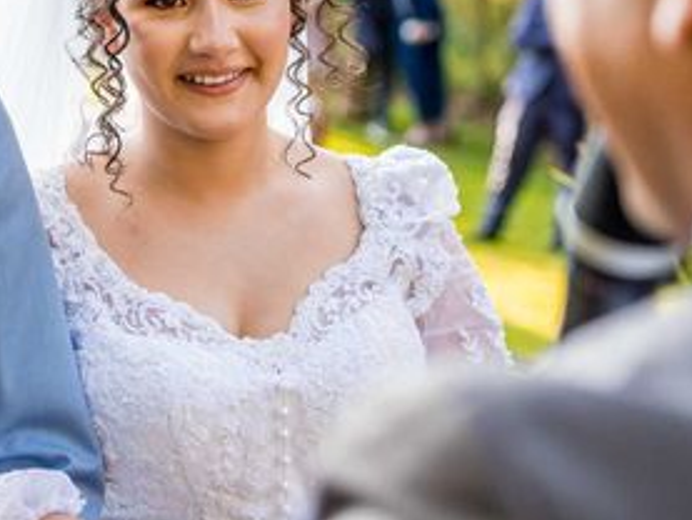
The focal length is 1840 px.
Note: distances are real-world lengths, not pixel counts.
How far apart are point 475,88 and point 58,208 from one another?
16398mm

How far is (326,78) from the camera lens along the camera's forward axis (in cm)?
358

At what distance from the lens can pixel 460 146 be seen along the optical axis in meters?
17.5

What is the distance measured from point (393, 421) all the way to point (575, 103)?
10854 mm

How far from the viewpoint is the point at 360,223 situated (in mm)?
3333

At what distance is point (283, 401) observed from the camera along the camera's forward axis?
121 inches

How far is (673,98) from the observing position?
1153 mm

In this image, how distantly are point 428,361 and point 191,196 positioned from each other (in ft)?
1.68

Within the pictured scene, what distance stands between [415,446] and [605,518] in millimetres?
110

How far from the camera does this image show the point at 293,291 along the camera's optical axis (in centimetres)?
321

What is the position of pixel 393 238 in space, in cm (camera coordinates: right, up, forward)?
(8, 4, 329)

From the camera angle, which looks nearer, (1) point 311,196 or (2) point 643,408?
(2) point 643,408

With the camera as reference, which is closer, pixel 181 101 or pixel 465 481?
pixel 465 481

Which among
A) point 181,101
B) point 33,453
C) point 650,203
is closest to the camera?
point 650,203

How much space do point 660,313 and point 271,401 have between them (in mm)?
2027

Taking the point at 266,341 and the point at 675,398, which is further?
the point at 266,341

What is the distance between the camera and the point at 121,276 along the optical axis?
316 centimetres

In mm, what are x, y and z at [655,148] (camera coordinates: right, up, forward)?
(195, 71, 1182)

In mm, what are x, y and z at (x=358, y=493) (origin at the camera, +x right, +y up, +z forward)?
(6, -130, 1042)

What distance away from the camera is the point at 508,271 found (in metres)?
11.1

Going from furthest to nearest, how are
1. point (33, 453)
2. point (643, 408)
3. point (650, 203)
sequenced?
point (33, 453)
point (650, 203)
point (643, 408)

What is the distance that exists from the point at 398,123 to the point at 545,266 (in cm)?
742

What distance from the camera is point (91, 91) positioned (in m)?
3.47
